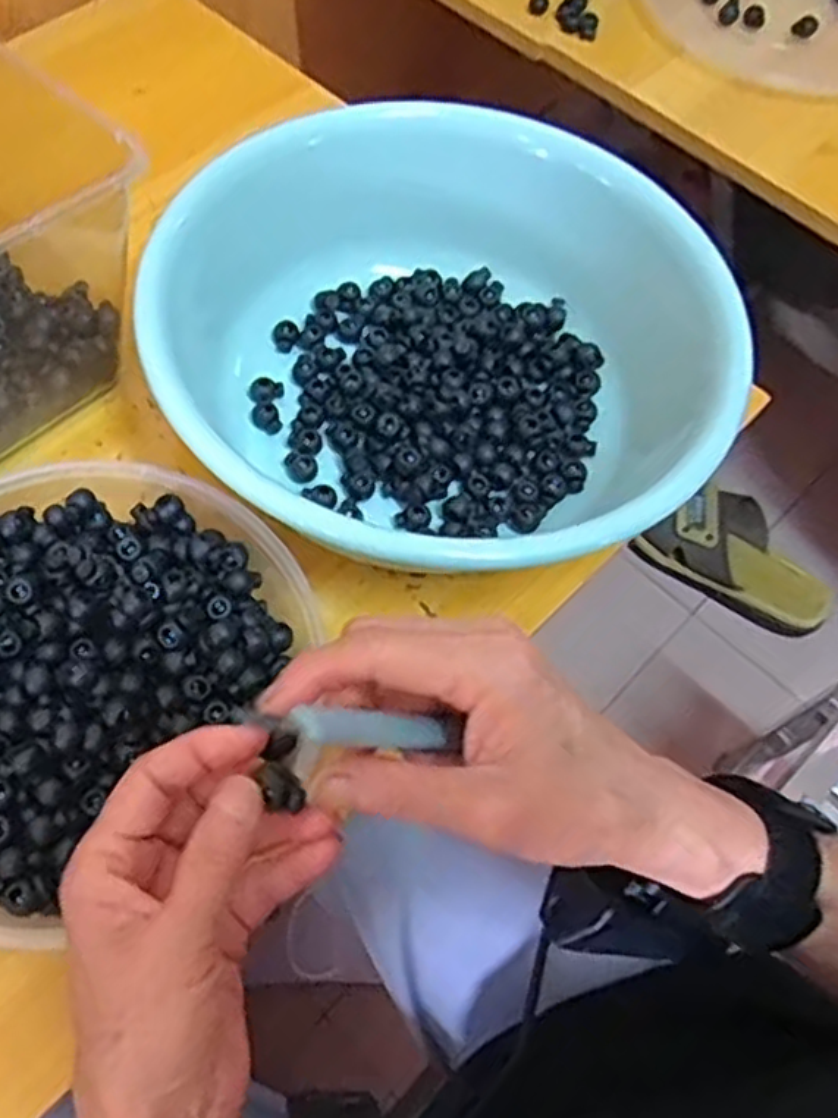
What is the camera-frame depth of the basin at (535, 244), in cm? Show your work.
Edge pixels: (133, 337), (753, 337)
Actual span parallel to the image plane: about 34.3 cm
Span in pixels = 753 - 133 = 620 px
Focal length: about 900 px
Depth = focal length * actual span / span in pixels = 900 * 34.3 / 620 = 49.8 cm
